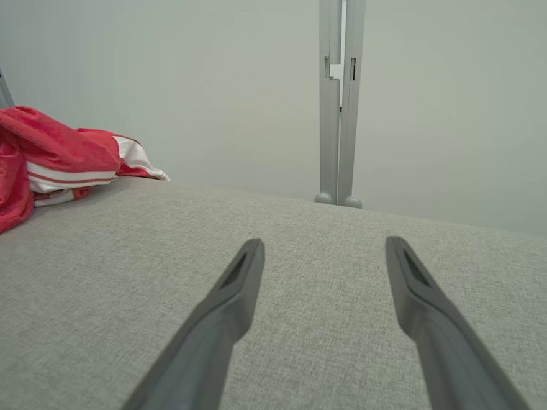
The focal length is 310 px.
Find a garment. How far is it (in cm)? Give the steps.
Pixel: (22, 168)
Opposite edges: (8, 107), (40, 206)
Size in the image = √((40 − 8)² + (206 − 107)²) = 104 px
Actual size ≈ 10.4 cm
Depth = focal length × actual size / size in the image = 310 × 10.4 / 104 = 31.0 cm
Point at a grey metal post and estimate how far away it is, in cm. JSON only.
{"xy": [330, 124], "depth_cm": 59.9}
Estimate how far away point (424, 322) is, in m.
0.077
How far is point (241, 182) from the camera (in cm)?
73.6
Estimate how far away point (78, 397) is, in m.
0.143
